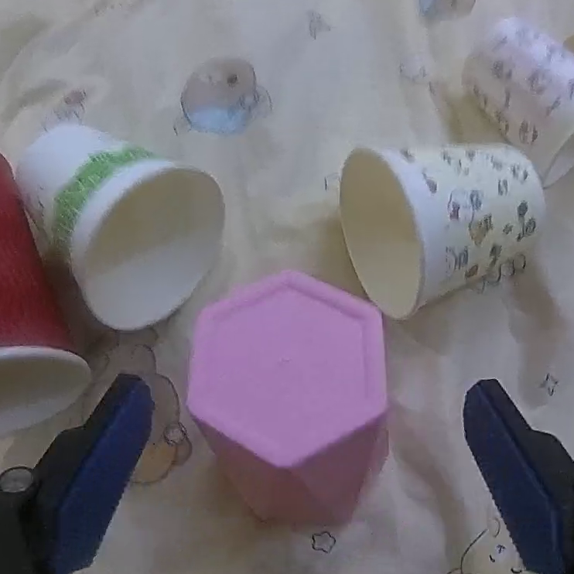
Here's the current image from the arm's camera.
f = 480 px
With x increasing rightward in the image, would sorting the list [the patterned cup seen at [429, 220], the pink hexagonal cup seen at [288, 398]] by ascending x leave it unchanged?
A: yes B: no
B
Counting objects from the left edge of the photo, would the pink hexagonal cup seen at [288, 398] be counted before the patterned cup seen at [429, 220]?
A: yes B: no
A
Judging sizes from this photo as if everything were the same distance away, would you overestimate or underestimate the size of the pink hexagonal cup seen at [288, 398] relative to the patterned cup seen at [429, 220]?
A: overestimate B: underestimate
A
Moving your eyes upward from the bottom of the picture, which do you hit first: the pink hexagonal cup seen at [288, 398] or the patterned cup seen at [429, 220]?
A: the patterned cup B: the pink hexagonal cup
B
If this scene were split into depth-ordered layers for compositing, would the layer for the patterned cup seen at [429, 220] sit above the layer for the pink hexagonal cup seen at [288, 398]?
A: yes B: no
B
